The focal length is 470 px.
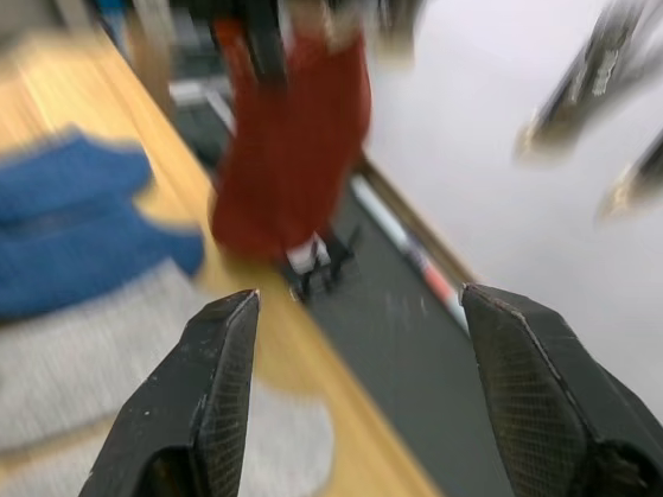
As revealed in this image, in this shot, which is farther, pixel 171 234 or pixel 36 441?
pixel 171 234

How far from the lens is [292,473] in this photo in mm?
262

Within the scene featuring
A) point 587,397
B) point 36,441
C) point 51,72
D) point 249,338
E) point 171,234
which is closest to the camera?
point 587,397

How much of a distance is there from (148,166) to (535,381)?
1.290ft

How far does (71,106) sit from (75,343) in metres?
0.287

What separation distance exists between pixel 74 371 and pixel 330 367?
0.522ft

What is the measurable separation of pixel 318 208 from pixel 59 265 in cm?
18.3

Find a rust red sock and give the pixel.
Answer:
[293,146]

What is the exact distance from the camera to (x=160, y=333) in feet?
0.978

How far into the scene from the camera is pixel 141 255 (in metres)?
0.336

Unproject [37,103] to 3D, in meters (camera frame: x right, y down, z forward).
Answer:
(-0.292, -0.144, 0.447)

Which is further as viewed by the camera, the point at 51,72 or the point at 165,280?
the point at 51,72

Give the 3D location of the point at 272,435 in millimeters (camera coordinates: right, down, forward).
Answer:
(-35, 111, 272)

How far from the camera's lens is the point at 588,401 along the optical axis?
61mm

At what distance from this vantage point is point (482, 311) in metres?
0.093

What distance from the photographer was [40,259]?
0.308 meters

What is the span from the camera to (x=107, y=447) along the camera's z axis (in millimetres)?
58

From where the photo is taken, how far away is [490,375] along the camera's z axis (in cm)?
8.8
